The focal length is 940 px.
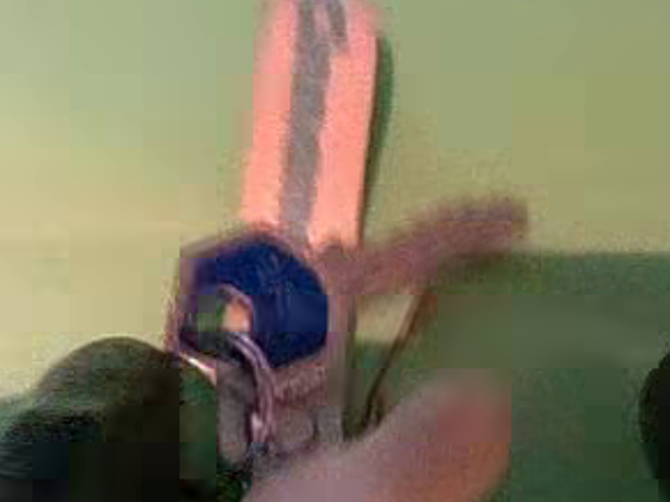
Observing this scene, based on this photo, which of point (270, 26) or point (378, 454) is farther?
point (270, 26)

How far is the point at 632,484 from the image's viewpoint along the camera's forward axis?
100 millimetres

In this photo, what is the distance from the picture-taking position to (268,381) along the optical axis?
99 millimetres

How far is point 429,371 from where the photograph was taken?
0.347 ft

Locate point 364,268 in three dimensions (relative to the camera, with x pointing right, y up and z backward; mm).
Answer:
(4, -2, -108)

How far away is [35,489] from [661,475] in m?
0.064

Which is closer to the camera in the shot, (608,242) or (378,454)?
(378,454)

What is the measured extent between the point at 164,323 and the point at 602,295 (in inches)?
2.05

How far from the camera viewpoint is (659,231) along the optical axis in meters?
0.113

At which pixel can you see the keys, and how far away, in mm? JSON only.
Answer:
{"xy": [279, 298], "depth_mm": 103}

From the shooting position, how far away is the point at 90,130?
0.388 ft

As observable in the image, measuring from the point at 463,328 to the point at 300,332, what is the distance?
0.067 feet

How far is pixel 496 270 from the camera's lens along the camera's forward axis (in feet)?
0.365

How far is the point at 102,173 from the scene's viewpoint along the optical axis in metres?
0.115

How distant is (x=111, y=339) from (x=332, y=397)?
1.01 inches

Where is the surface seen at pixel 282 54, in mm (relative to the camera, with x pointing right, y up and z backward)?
(-7, 25, -120)

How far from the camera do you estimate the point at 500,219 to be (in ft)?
0.369
